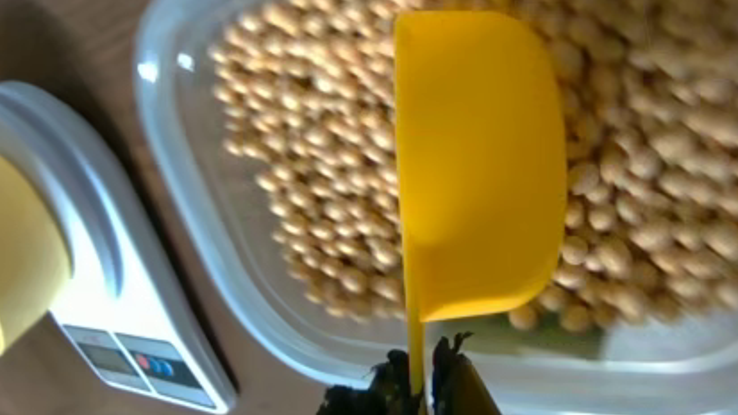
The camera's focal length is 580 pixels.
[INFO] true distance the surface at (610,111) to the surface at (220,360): 30 cm.
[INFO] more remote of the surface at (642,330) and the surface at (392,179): The surface at (392,179).
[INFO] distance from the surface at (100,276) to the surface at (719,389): 30 cm.
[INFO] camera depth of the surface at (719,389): 10 cm.
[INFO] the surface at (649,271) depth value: 12 cm.
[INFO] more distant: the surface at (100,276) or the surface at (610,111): The surface at (100,276).
